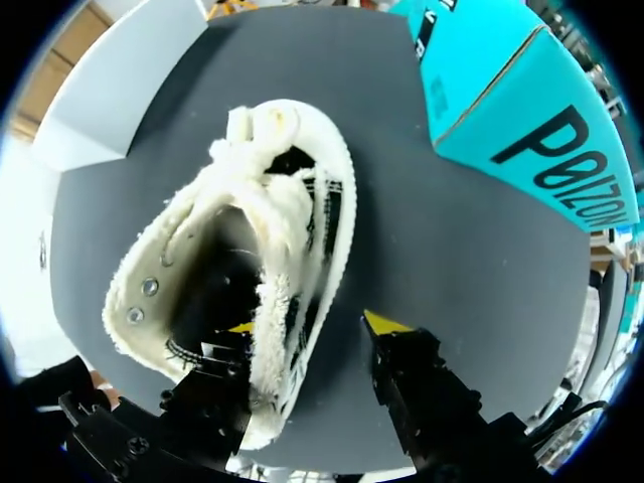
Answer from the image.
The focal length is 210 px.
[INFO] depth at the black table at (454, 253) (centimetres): 15.3
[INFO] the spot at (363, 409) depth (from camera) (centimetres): 14.2
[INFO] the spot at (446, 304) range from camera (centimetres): 14.9
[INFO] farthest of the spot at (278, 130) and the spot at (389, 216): spot at (389, 216)
